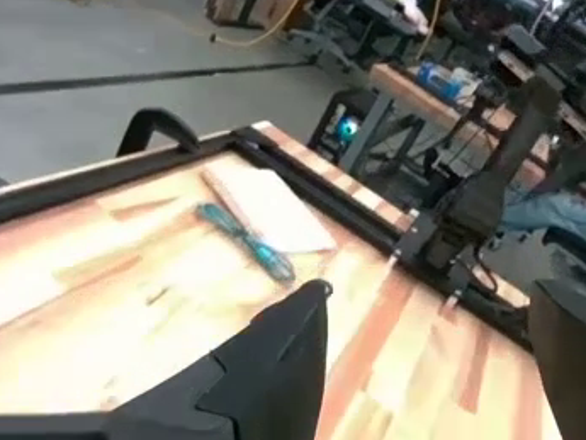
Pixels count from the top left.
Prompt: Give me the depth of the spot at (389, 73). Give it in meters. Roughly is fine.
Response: In this image, the depth of the spot at (389, 73) is roughly 2.07 meters.

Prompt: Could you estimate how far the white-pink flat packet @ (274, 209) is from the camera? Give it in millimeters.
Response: The distance from the camera to the white-pink flat packet @ (274, 209) is 778 millimeters.

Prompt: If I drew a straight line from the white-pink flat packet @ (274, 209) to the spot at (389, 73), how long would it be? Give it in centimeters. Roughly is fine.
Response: The 3D distance between the white-pink flat packet @ (274, 209) and the spot at (389, 73) comes to 146 centimeters.

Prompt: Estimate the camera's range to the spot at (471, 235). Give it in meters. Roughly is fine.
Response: From the lens, the spot at (471, 235) is about 0.80 meters away.

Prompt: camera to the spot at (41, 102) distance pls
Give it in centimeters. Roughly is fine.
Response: In this image, the depth of the spot at (41, 102) is roughly 247 centimeters.

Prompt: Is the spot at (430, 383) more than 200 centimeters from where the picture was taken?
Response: no

